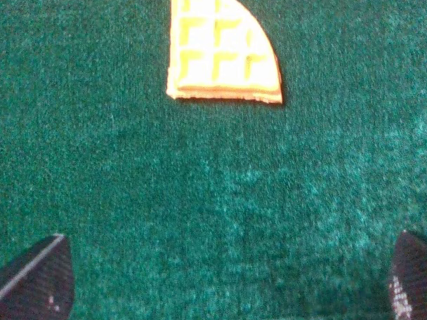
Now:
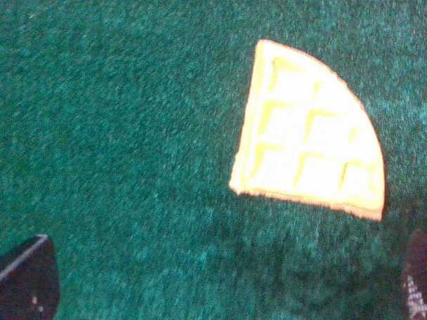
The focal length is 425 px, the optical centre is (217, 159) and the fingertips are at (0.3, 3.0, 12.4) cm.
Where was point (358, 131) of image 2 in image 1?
[252, 32]
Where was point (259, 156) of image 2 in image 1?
[184, 61]
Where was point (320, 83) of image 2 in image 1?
out of view
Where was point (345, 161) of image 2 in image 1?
[247, 54]
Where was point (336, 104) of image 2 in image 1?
[233, 13]
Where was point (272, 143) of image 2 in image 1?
[191, 49]
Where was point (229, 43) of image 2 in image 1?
out of view
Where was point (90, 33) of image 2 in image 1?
out of view
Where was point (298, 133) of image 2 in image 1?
[209, 39]
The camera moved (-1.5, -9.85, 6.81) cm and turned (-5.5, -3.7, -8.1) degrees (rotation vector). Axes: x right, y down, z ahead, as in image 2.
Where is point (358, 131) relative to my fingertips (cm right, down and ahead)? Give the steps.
Match in image 1: (252, 32)
Lens distortion: small
With the camera's turn undone = (252, 32) rotated by (5.5, 3.7, 8.1) degrees = (303, -7)
Parallax in y = -7 - 131 = -138 px
Pixels from centre = -7 - 159 = -166 px
Depth = (focal length * move down - pixels from centre * move ahead) / parallax = (425 * (-9.85) - (-166) * 6.81) / (-138) = (-4186.25 - (-1130.46)) / (-138) = -3055.79 / (-138) = 22.1 cm
Right of the camera = (x - centre x) * depth / focal length = (358 - 217) * 22.1 / 425 = 7.3 cm
Down from the camera = (y - centre y) * depth / focal length = (131 - 159) * 22.1 / 425 = -1.5 cm
From the fingertips = (right, down, depth) - fingertips = (7.3, -1.5, 22.1) - (0.3, 3.0, 12.4) = (7.0, -4.5, 9.7) cm
Is that point where the fingertips would close? no
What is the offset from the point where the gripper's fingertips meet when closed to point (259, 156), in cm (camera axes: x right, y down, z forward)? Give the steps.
Match in image 1: (184, 61)
Lens distortion: small
With the camera's turn undone = (184, 61) rotated by (5.5, 3.7, 8.1) degrees = (228, 15)
Parallax in y = 15 - 156 = -141 px
Pixels from centre = 15 - 159 = -144 px
Depth = (focal length * move down - pixels from centre * move ahead) / parallax = (425 * (-9.85) - (-144) * 6.81) / (-141) = (-4186.25 - (-980.64)) / (-141) = -3205.61 / (-141) = 22.7 cm
Right of the camera = (x - centre x) * depth / focal length = (259 - 217) * 22.7 / 425 = 2.2 cm
Down from the camera = (y - centre y) * depth / focal length = (156 - 159) * 22.7 / 425 = -0.2 cm
From the fingertips = (right, down, depth) - fingertips = (2.2, -0.2, 22.7) - (0.3, 3.0, 12.4) = (1.9, -3.2, 10.3) cm
Is that point where the fingertips would close? no
